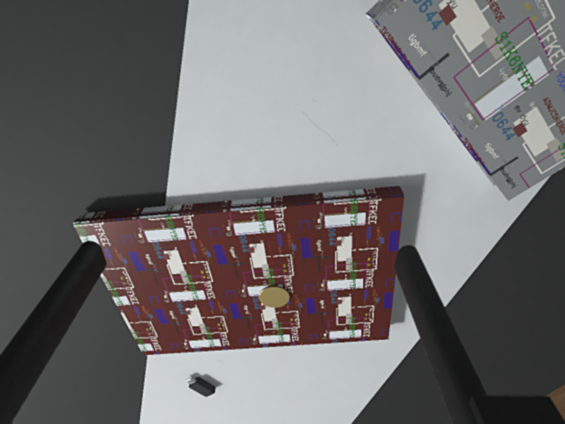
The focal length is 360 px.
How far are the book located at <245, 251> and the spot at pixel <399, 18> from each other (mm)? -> Around 157 mm.
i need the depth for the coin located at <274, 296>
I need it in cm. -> Its depth is about 26.4 cm.
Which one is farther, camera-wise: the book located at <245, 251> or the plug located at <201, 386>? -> The more distant is the plug.
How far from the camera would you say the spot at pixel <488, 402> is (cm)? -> The depth is 7.7 cm.
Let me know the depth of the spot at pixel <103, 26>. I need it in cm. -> Depth: 17.6 cm.
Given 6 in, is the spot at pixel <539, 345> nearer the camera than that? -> no
